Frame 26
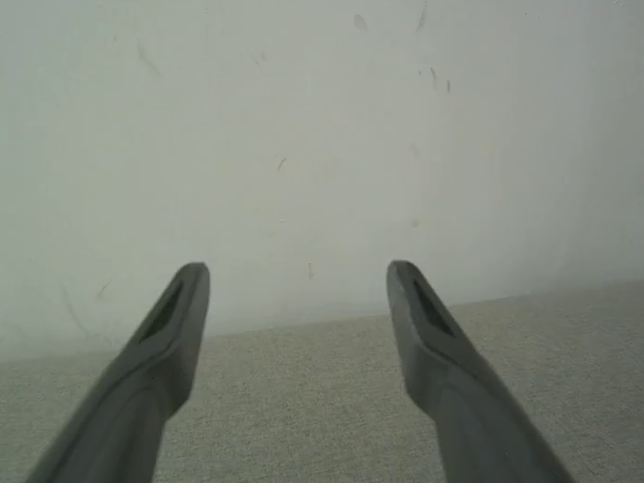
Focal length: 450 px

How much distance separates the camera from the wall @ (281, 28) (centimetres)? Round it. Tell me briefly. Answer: Maybe 40 centimetres.
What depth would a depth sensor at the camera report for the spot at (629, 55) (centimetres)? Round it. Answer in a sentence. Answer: The spot at (629, 55) sits about 49 centimetres away.
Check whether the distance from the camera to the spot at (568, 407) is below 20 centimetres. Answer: no
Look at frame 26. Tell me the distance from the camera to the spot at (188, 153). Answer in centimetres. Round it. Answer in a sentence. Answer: I'd say 44 centimetres.
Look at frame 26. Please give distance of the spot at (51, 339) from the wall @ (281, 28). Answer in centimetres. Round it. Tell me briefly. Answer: Somewhere around 42 centimetres.
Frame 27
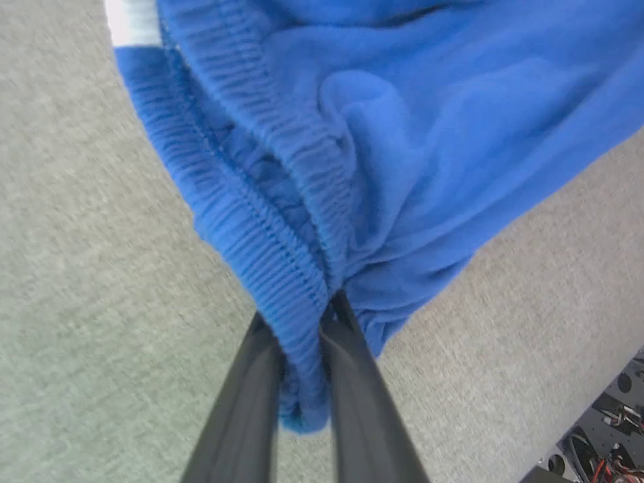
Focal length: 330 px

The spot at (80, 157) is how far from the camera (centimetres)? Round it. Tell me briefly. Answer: Depth: 13 centimetres.
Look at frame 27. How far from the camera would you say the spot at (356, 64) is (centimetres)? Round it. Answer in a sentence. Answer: The spot at (356, 64) sits about 14 centimetres away.
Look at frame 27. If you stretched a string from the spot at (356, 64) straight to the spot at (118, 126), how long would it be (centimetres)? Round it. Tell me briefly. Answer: Approximately 10 centimetres.
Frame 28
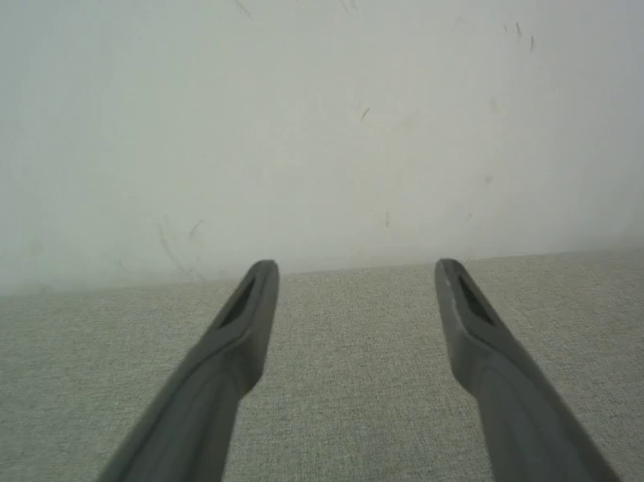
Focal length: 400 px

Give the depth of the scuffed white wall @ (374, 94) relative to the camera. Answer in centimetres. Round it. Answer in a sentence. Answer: I'd say 41 centimetres.
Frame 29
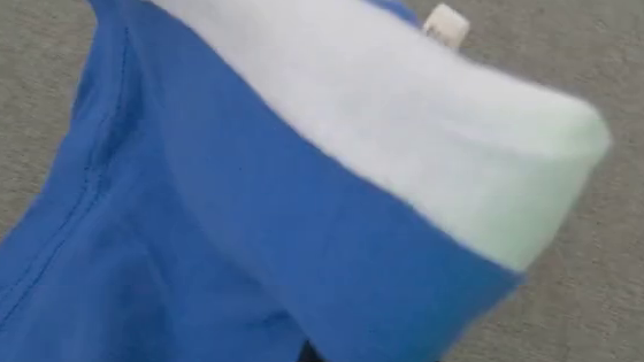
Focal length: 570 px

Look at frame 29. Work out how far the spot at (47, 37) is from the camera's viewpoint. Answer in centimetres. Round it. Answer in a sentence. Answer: That's 22 centimetres.
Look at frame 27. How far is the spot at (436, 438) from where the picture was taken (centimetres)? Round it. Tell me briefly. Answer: Approximately 16 centimetres.
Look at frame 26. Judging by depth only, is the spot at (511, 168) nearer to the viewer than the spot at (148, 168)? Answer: no
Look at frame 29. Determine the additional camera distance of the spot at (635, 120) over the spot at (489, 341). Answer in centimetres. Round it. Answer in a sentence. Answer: The spot at (635, 120) is farther by 3 centimetres.
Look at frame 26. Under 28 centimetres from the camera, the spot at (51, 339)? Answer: no
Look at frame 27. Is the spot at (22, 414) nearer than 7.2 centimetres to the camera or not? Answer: no
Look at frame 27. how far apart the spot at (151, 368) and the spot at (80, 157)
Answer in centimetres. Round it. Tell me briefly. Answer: About 9 centimetres.
